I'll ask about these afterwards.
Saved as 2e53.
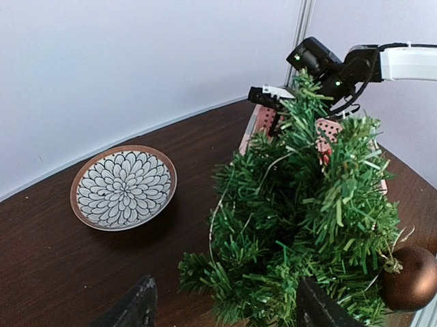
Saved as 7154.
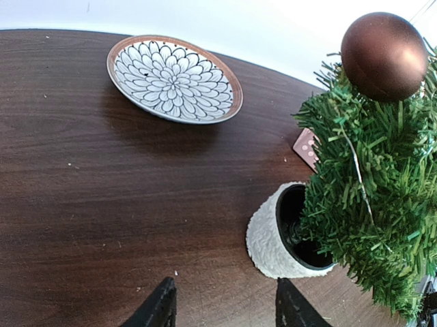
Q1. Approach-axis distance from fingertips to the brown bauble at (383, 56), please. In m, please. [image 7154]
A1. 0.03 m.

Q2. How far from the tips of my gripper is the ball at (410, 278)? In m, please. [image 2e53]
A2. 0.12 m.

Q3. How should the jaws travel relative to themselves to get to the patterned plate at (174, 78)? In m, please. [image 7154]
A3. Left: 0.08 m, up: 0.08 m, forward: 0.30 m.

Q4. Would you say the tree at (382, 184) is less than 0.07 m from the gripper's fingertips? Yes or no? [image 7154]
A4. No.

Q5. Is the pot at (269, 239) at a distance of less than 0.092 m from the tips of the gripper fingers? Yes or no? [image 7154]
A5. No.

